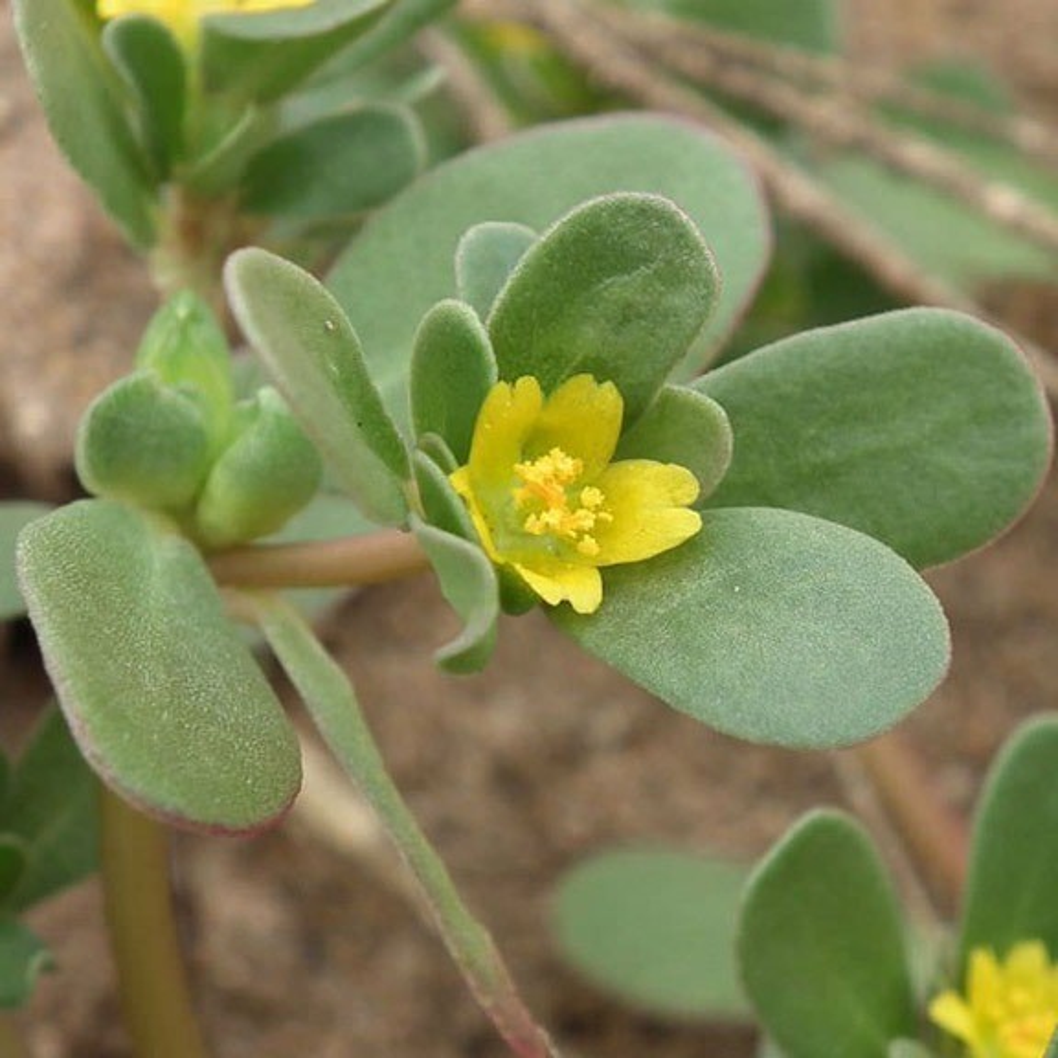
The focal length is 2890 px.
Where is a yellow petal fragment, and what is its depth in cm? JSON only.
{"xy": [502, 432], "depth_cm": 8.7}
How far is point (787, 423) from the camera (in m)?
0.089
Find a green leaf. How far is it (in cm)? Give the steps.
Pixel: (539, 201)
Opposite edges: (329, 281), (744, 171)
Span in pixels = √((744 - 329)² + (281 - 171)²) = 429 px
Actual span ≈ 1.5 cm
Depth = focal length × actual span / span in pixels = 2890 × 1.5 / 429 = 10.1 cm
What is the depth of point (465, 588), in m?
0.081
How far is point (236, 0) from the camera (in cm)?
9.8
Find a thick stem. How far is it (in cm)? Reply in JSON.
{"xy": [322, 562], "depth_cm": 9.1}
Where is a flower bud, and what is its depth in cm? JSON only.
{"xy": [258, 474], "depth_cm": 8.8}
